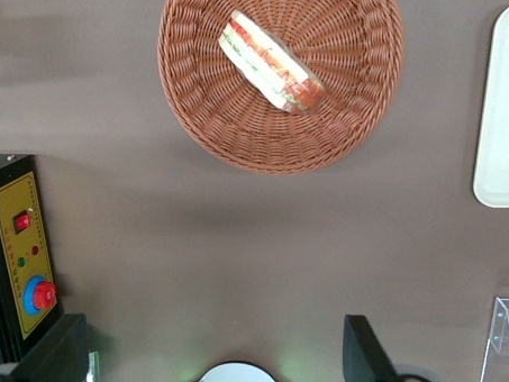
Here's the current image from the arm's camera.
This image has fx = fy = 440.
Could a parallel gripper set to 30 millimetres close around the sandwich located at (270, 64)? nope
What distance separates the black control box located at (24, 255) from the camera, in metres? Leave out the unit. 0.632
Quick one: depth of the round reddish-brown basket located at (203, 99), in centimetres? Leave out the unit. 58.4
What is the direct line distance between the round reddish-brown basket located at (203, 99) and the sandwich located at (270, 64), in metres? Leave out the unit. 0.136
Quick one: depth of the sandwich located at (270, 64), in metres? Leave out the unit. 0.478
